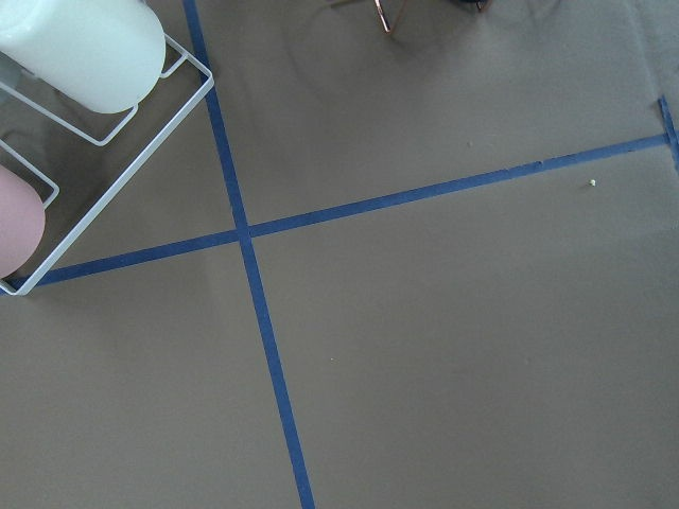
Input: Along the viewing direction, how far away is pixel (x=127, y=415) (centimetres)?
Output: Around 37.9 cm
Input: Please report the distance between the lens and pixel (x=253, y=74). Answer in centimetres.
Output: Around 41.7 cm
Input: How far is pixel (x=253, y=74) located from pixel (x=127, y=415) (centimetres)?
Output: Around 29.3 cm
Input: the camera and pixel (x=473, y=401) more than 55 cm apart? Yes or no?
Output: No
